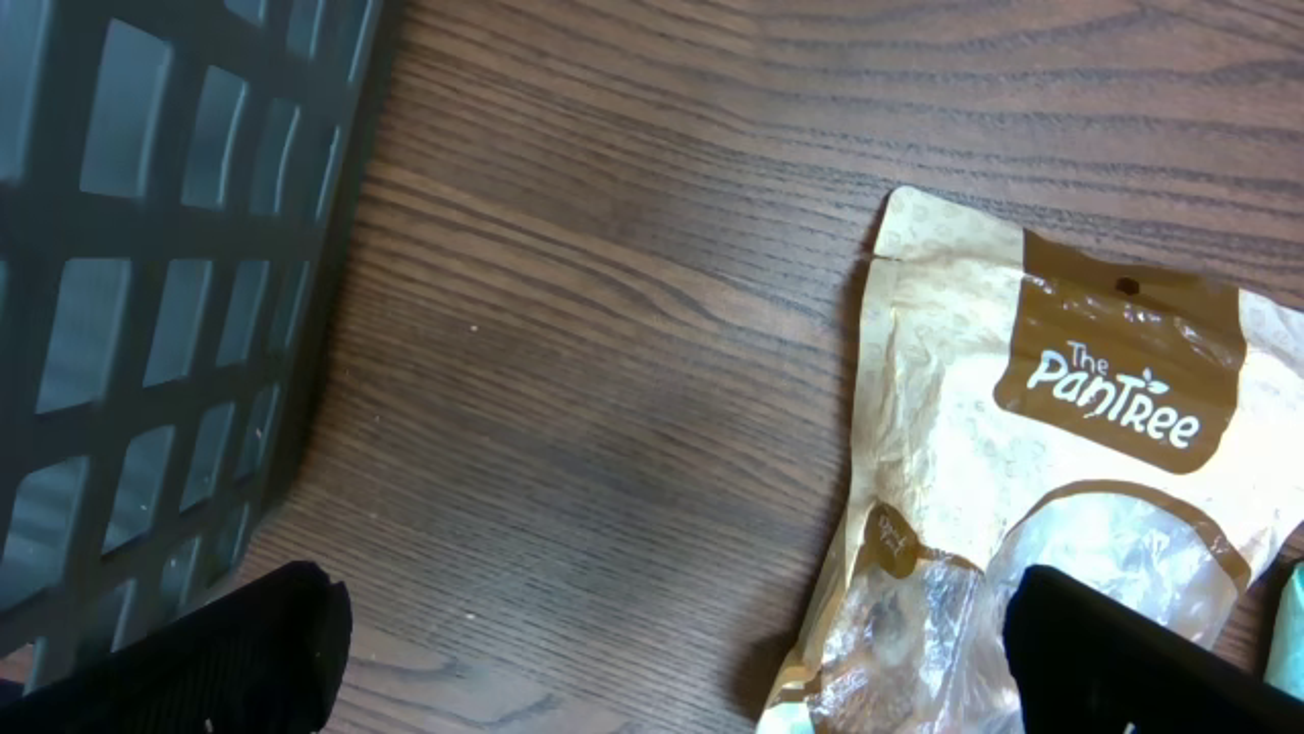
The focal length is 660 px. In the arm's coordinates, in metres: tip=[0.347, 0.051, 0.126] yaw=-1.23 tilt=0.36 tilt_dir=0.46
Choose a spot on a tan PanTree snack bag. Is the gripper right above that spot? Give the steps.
Tan PanTree snack bag: at (1080, 418)
Spot straight below the gripper: (667, 427)
Offset right in the image ≈ 0.123 m
Offset up in the image ≈ 0.011 m
Image right, in the arm's axes = (cos(yaw), sin(yaw)) = (cos(-1.23), sin(-1.23)) = (0.334, -0.942)
Image up, in the arm's axes = (-sin(yaw), cos(yaw)) = (0.942, 0.334)
Move = offset right × image right + offset up × image up = 0.123 × (0.334, -0.942) + 0.011 × (0.942, 0.334) = (0.051, -0.112) m
Goal = tip + move = (0.347, 0.051) + (0.051, -0.112) = (0.398, -0.061) m
Distance to move = √(0.051² + (-0.112)²) = 0.123 m
Lined up (within 0.02 m)? 0.123 ≥ 0.02, so no
